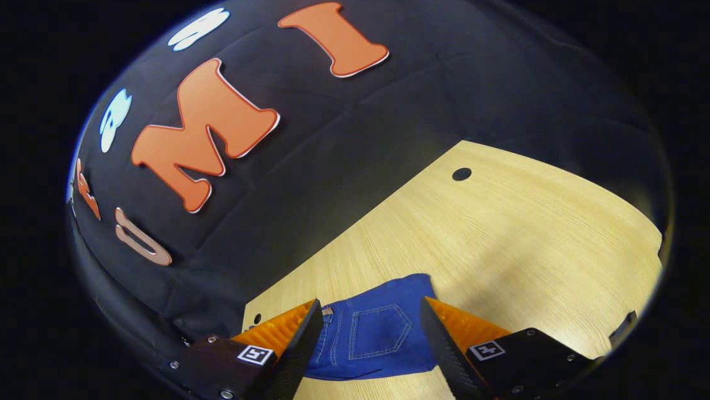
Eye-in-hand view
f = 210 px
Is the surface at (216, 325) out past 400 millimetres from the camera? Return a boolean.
True
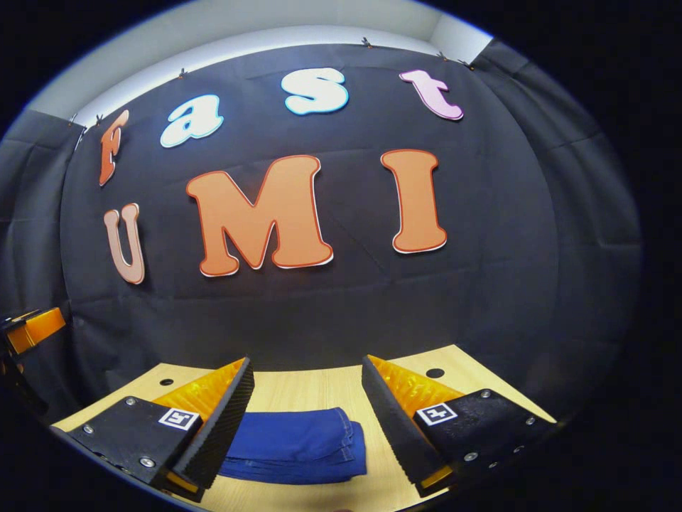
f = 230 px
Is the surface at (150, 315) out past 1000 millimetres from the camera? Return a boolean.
False
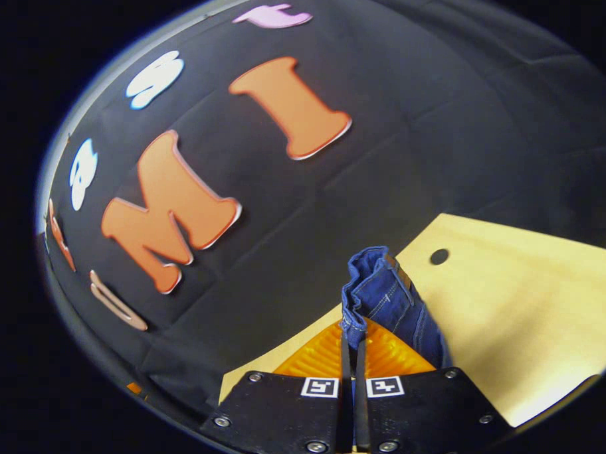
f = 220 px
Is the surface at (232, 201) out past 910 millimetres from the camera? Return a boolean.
False
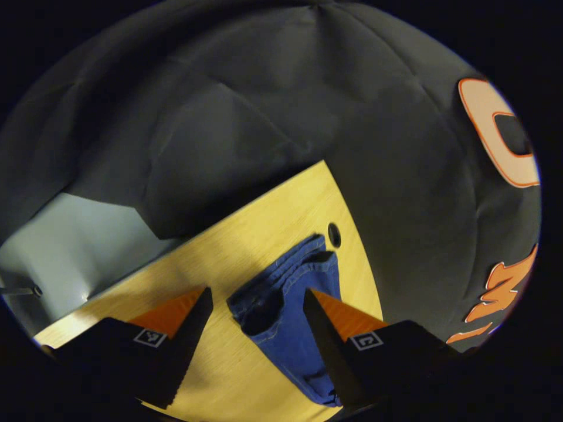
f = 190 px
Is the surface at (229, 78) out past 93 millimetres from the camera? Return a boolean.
True
